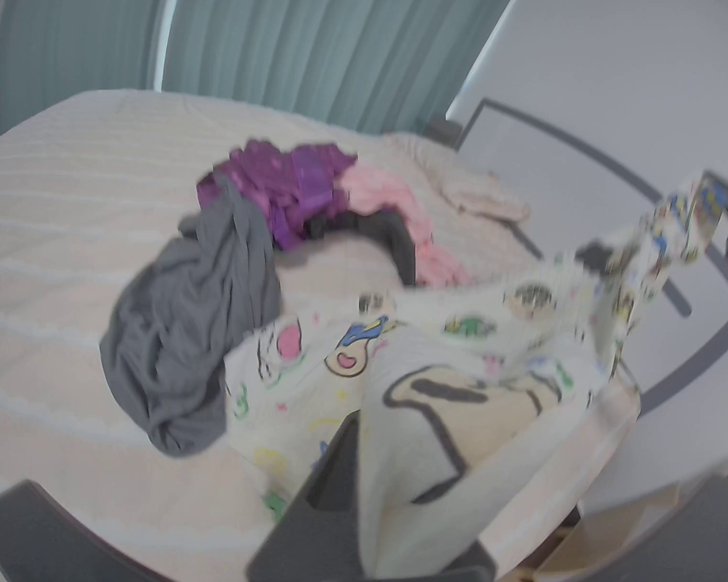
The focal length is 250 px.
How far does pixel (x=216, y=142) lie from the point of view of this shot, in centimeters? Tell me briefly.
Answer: Pixel (x=216, y=142) appears at a camera distance of 48.5 cm.
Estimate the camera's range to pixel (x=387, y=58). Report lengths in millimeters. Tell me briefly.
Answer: In this image, the depth of pixel (x=387, y=58) is roughly 1073 mm.
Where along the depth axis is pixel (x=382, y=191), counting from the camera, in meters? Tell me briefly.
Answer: The distance between the lens and pixel (x=382, y=191) is 0.373 m.
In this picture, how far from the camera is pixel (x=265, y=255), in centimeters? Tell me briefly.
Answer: In camera coordinates, pixel (x=265, y=255) has a depth of 22.0 cm.
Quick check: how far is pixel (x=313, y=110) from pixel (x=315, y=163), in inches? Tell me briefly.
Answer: The segment joining pixel (x=313, y=110) and pixel (x=315, y=163) has a length of 51.9 in.
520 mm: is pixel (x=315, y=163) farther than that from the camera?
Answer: No
